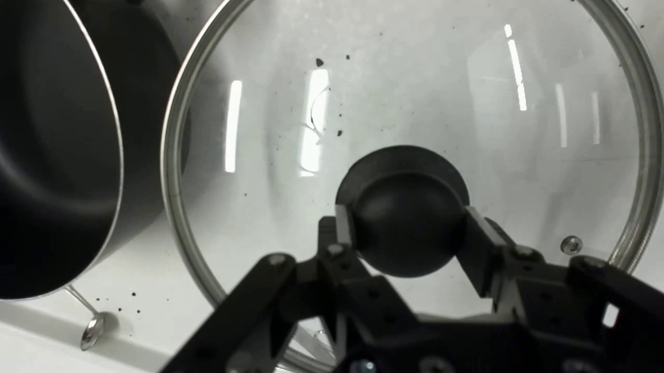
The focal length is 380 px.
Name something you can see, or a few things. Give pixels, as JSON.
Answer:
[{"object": "glass lid", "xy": [415, 104]}]

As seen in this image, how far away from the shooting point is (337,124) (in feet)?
0.972

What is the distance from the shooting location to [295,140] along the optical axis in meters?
0.306

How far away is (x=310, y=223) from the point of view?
32.8 cm

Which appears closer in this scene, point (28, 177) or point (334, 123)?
point (334, 123)

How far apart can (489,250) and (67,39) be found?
0.356 m

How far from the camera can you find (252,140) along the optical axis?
1.026 ft

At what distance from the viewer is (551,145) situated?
276 mm

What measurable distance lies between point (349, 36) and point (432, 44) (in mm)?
59

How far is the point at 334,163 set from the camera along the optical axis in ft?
1.007

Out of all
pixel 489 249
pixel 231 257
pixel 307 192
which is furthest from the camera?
pixel 231 257

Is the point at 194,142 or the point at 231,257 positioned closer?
the point at 194,142

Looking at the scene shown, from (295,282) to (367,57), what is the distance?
0.207 meters

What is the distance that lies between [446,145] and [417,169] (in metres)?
0.126

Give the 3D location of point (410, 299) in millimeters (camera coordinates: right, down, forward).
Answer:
(68, 98, 336)

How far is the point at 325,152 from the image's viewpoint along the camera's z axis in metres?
0.305

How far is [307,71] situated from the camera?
0.287m

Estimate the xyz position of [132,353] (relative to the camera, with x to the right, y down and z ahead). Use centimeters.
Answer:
(-21.7, 17.8, 41.1)
